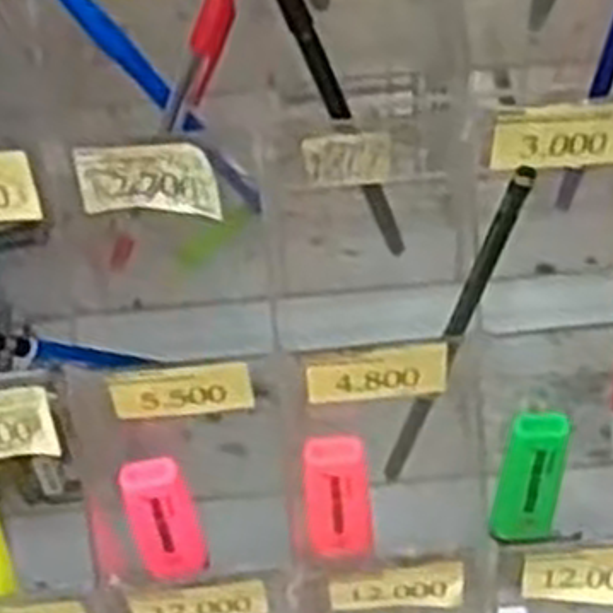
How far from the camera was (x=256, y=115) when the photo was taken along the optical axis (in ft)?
1.675

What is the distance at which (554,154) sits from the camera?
46.1cm

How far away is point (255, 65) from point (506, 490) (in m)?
0.196

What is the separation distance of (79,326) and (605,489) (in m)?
0.267

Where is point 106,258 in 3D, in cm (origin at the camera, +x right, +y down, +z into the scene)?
(-8.2, -2.0, 53.6)

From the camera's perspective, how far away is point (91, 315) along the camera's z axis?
52.4cm

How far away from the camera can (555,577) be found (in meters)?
0.489

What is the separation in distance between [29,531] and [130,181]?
0.242m

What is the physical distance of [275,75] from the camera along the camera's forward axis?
50.5cm

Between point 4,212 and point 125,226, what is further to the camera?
point 125,226

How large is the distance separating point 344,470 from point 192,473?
0.088m

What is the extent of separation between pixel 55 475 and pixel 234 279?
108 mm

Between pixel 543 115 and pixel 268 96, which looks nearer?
pixel 543 115

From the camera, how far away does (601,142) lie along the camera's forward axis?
0.457m

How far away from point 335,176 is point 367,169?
12 millimetres

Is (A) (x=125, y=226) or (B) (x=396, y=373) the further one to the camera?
(A) (x=125, y=226)

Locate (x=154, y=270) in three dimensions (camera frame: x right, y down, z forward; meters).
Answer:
(-0.062, -0.014, 0.530)

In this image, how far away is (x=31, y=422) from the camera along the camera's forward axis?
1.542 feet

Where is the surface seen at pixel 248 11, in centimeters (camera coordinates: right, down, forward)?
(-2.2, -11.0, 48.9)

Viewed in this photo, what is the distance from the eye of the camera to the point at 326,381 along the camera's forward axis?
0.474 m

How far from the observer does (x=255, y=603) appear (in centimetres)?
49.3
